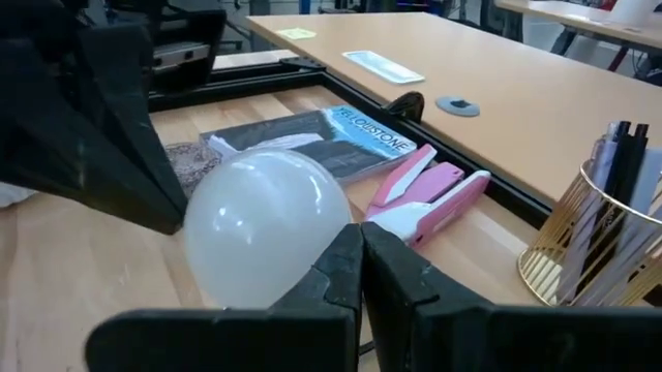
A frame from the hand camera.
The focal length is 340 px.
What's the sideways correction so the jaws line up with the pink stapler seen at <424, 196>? right: 7.3 cm
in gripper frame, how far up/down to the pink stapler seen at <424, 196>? down: 6.0 cm
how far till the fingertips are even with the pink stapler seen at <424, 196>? roughly 18.2 cm
